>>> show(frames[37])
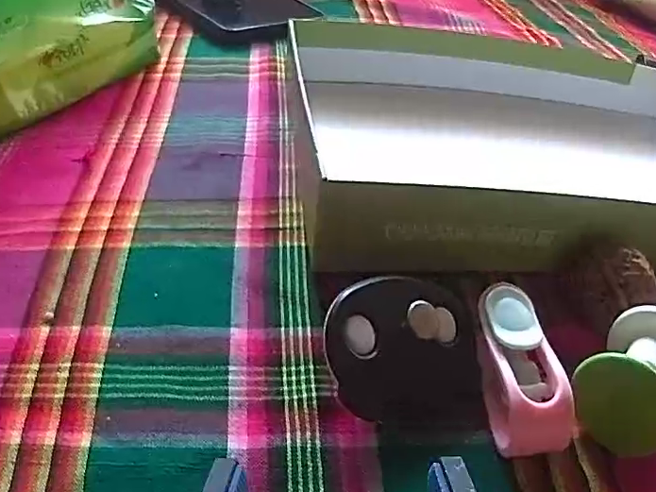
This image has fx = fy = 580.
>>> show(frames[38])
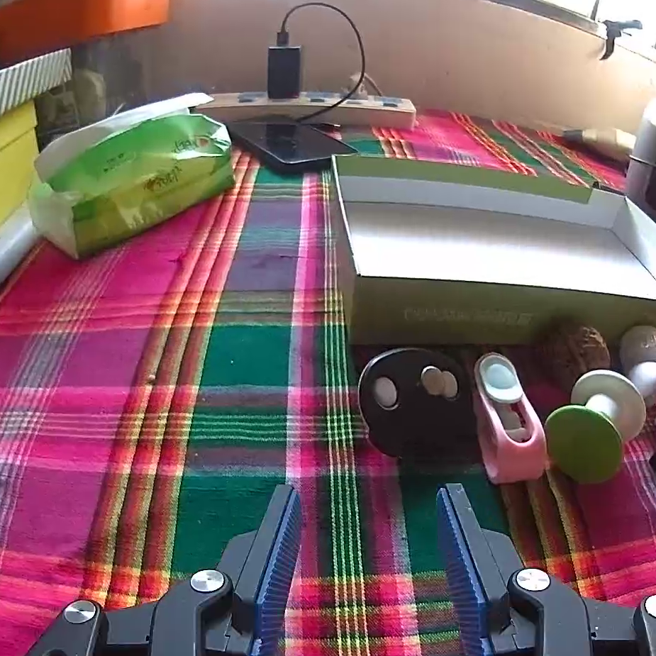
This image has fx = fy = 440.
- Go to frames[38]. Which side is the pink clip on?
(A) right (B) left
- A
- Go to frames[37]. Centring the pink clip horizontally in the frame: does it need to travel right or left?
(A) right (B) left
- B
